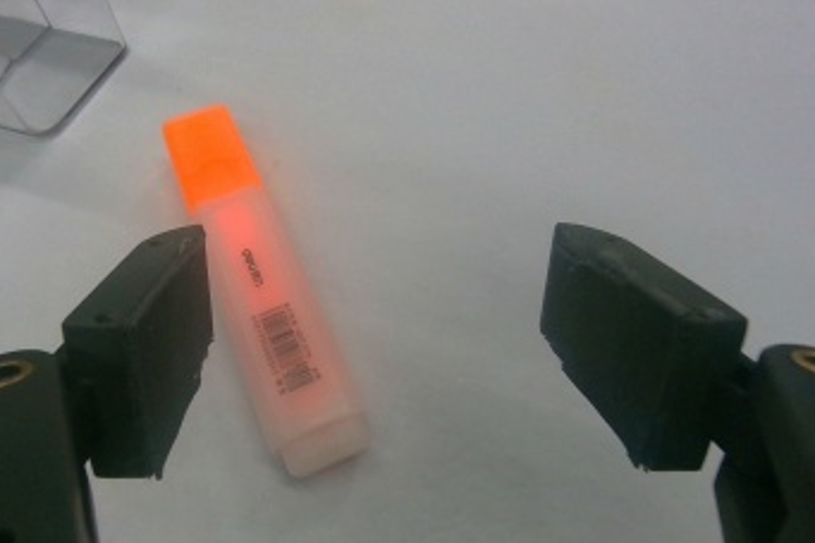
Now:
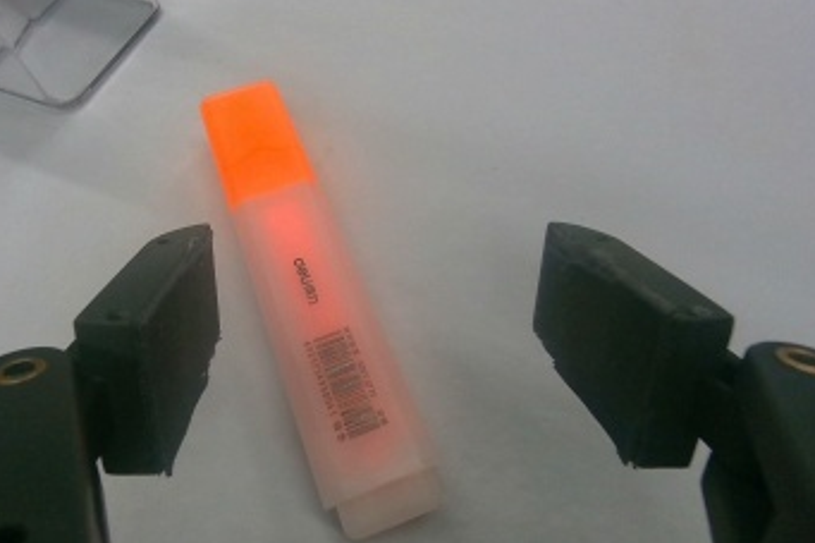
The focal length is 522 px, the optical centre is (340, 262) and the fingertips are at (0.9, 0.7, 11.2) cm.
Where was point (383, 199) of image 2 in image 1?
[324, 202]
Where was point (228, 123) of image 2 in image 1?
[186, 141]
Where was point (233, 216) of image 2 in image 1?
[191, 217]
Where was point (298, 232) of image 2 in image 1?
[247, 228]
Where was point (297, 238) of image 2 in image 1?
[245, 232]
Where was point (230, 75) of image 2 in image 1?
[189, 103]
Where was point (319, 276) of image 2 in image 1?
[264, 263]
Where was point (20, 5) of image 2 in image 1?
[2, 48]
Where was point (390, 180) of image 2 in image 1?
[331, 186]
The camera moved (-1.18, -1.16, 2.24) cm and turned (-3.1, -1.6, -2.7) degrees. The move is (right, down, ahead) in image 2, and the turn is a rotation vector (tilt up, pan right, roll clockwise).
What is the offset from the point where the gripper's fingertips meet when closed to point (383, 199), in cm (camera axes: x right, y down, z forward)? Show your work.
Same point in image 1: (324, 202)
Lens distortion: small
Corrected for the turn = (324, 202) rotated by (3.1, 1.6, 2.7) degrees = (342, 173)
Disparity in x = 342 - 383 = -41 px
Pixels from centre = 342 - 340 = 2 px
Depth = (focal length * move right - pixels from centre * move ahead) / disparity = (522 * (-1.18) - 2 * 2.24) / (-41) = (-615.96 - 4.48) / (-41) = -620.44 / (-41) = 15.1 cm
Right of the camera = (x - centre x) * depth / focal length = (383 - 340) * 15.1 / 522 = 1.2 cm
Down from the camera = (y - centre y) * depth / focal length = (199 - 262) * 15.1 / 522 = -1.8 cm
Offset = (right, down, depth) - fingertips = (1.2, -1.8, 15.1) - (0.9, 0.7, 11.2) = (0.3, -2.5, 3.9) cm
Between the fingers? no
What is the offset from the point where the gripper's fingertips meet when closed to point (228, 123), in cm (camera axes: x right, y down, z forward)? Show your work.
Same point in image 1: (186, 141)
Lens distortion: small
Corrected for the turn = (186, 141) rotated by (3.1, 1.6, 2.7) degrees = (206, 105)
Disparity in x = 206 - 228 = -22 px
Pixels from centre = 206 - 340 = -134 px
Depth = (focal length * move right - pixels from centre * move ahead) / disparity = (522 * (-1.18) - (-134) * 2.24) / (-22) = (-615.96 - (-300.16)) / (-22) = -315.8 / (-22) = 14.4 cm
Right of the camera = (x - centre x) * depth / focal length = (228 - 340) * 14.4 / 522 = -3.1 cm
Down from the camera = (y - centre y) * depth / focal length = (123 - 262) * 14.4 / 522 = -3.8 cm
Offset = (right, down, depth) - fingertips = (-3.1, -3.8, 14.4) - (0.9, 0.7, 11.2) = (-4.0, -4.5, 3.2) cm
Between the fingers? no
